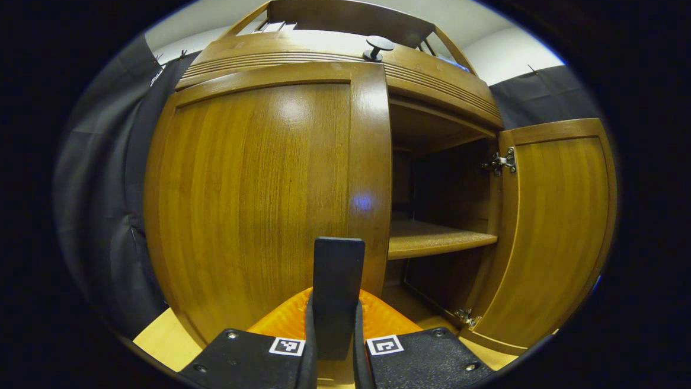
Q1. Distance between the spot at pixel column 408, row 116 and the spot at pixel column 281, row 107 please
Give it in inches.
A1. 7.5 in

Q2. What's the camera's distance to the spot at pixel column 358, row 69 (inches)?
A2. 5.7 in

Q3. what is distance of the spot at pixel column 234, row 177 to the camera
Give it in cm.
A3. 14.5 cm

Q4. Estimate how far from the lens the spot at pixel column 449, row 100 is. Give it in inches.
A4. 8.5 in

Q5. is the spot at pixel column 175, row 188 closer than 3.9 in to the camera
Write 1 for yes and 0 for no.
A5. 0

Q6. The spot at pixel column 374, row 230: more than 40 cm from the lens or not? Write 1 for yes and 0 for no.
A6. 0

